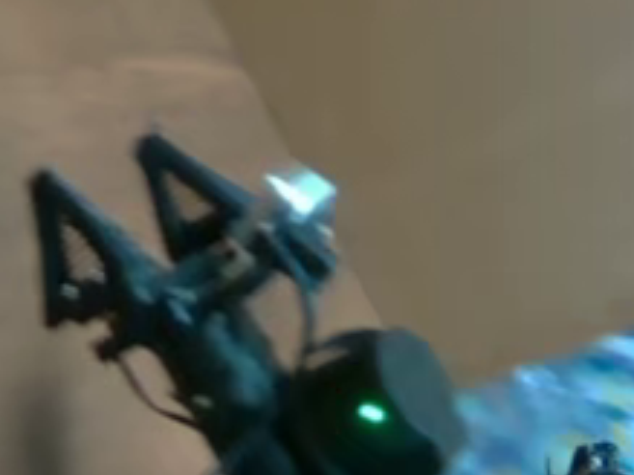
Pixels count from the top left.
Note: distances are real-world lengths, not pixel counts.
Prompt: What's the straight distance from pixel 33,311 over to pixel 180,18? Tell me briefly.
Response: The Euclidean distance from pixel 33,311 to pixel 180,18 measures 46.4 centimetres.

Prompt: Going by depth from the camera, is pixel 33,311 the nearer one relative to pixel 206,114? True or false?
Response: True.

Prompt: i need the depth for pixel 21,389
Tell me briefly.
Response: Along the camera's viewing axis, pixel 21,389 is 63.3 centimetres out.

Prompt: Between pixel 206,114 and pixel 21,389, what's the distance? Use a full sentence.
Response: The real-world distance between pixel 206,114 and pixel 21,389 is approximately 43.0 centimetres.

Prompt: How much further from the camera does pixel 398,250 appear to be than pixel 453,438? Use a full sentence.
Response: Relative to the camera, pixel 398,250 is deeper than pixel 453,438 by 59.0 centimetres.

